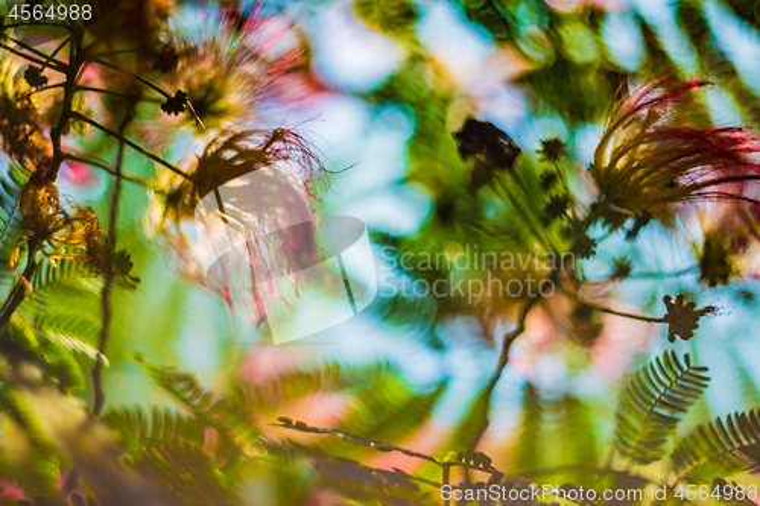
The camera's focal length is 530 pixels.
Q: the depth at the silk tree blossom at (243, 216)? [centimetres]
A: 13.8 cm
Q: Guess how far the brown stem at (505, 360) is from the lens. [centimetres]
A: 13.7 cm
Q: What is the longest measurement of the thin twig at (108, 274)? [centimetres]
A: 8.5 cm
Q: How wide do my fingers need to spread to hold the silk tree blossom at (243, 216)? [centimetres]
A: 4.5 cm
